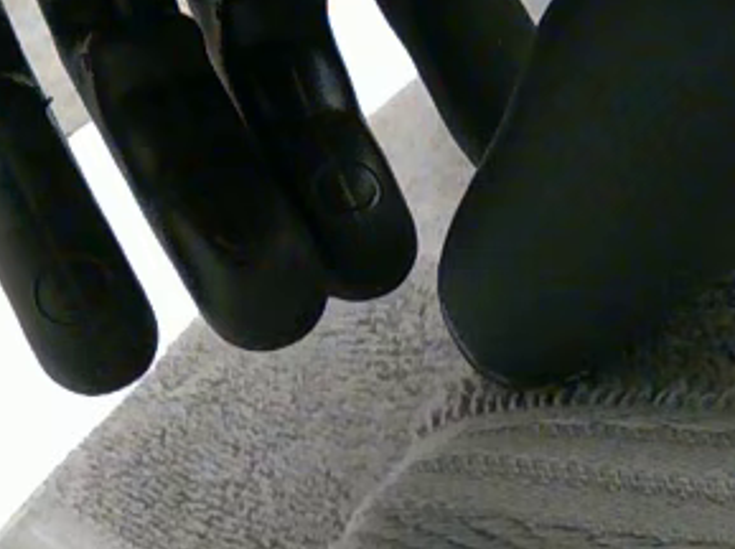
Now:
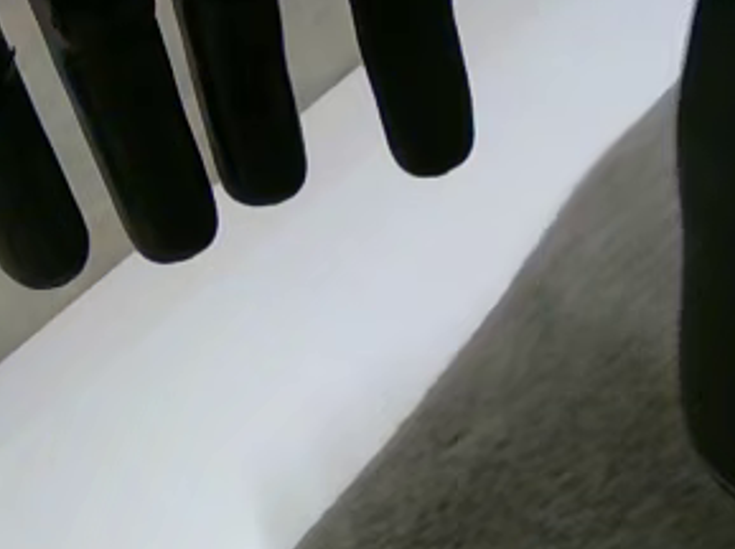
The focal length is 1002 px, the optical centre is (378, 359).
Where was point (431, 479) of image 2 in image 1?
[153, 416]
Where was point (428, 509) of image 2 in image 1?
[147, 440]
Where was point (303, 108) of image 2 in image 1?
hidden
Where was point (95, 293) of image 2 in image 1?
out of view
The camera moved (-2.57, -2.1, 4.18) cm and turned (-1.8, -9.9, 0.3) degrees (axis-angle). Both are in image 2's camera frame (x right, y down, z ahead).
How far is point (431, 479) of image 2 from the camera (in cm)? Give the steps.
Same point in image 1: (153, 416)
Lens distortion: small
Without the rotation = (153, 416) rotated by (1.8, 9.9, -0.3) degrees = (330, 384)
Shift in x = 330 − 431 = -101 px
Pixels from centre = 330 − 378 = -48 px
Depth = (focal length × move right − pixels from centre × move ahead) / shift = (1002 × (-2.57) − (-48) × 4.18) / (-101) = (-2575.14 − (-200.64)) / (-101) = -2374.5 / (-101) = 23.5 cm
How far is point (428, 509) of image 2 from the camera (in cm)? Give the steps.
Same point in image 1: (147, 440)
Lens distortion: small
Without the rotation = (147, 440) rotated by (1.8, 9.9, -0.3) degrees = (325, 407)
Shift in x = 325 − 428 = -103 px
Pixels from centre = 325 − 378 = -53 px
Depth = (focal length × move right − pixels from centre × move ahead) / shift = (1002 × (-2.57) − (-53) × 4.18) / (-103) = (-2575.14 − (-221.54)) / (-103) = -2353.6 / (-103) = 22.9 cm
